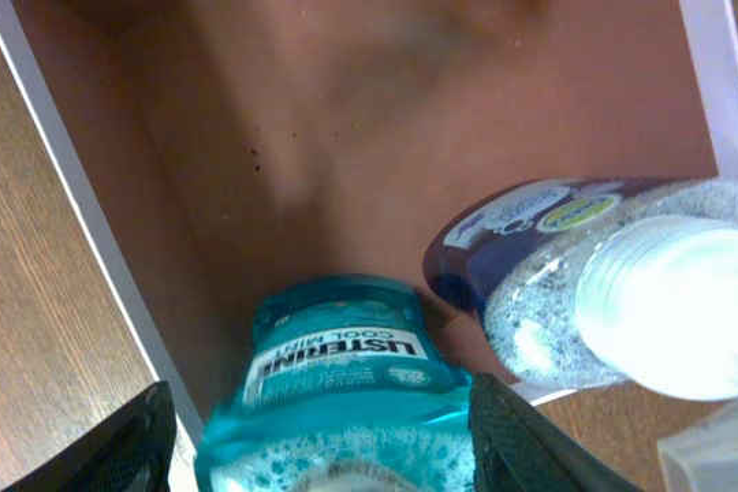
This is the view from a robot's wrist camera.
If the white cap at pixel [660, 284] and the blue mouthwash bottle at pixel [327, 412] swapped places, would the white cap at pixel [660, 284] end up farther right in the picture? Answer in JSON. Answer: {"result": "no"}
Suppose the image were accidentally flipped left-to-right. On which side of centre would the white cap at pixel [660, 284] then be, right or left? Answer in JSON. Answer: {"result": "left"}
